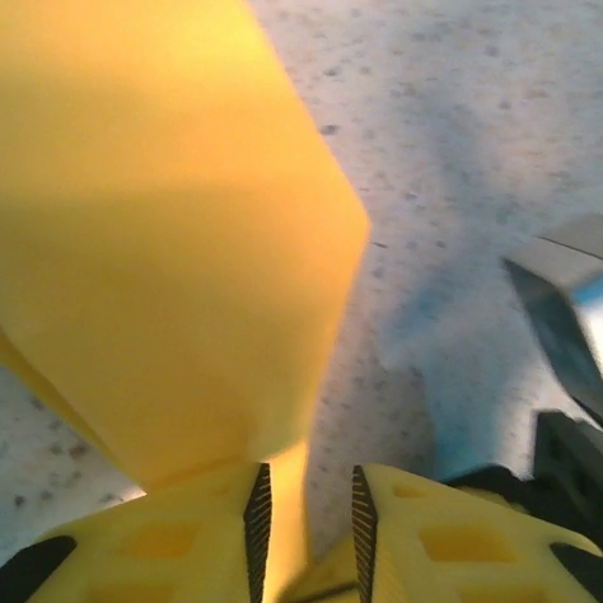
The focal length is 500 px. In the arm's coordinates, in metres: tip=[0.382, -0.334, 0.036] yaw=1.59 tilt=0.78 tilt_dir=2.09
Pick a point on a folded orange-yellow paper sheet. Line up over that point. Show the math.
Folded orange-yellow paper sheet: at (129, 229)
Where the gripper would land: (240, 445)
Error right in the picture ≈ -0.029 m
Error up in the picture ≈ 0.048 m
Picture right, in the arm's axes = (cos(yaw), sin(yaw)) = (cos(1.59), sin(1.59)) = (-0.019, 1.000)
Picture up, in the arm's axes = (-sin(yaw), cos(yaw)) = (-1.000, -0.019)
Move = error right · picture right + error up · picture up = -0.029 · (-0.019, 1.000) + 0.048 · (-1.000, -0.019) = (-0.047, -0.030) m
New position = tip + move = (0.382, -0.334) + (-0.047, -0.030) = (0.335, -0.364) m
Distance to move = √((-0.047)² + (-0.030)²) = 0.056 m
Lined up before moving (within 0.02 m)? 0.056 ≥ 0.02, so no
